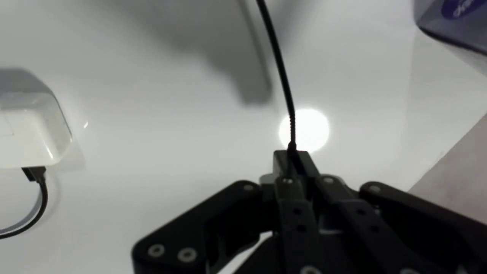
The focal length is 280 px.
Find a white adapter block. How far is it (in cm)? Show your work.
Position in the image: (36, 139)
Opposite edges: (35, 92), (35, 166)
Size in pixels = 166 - 92 = 74 px
Real size: about 4.7 cm
Distance from the camera = focal length * real size / size in pixels = 280 * 4.7 / 74 = 17.8 cm
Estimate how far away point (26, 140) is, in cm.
16.9
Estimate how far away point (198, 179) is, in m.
0.232
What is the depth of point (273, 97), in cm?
19.6
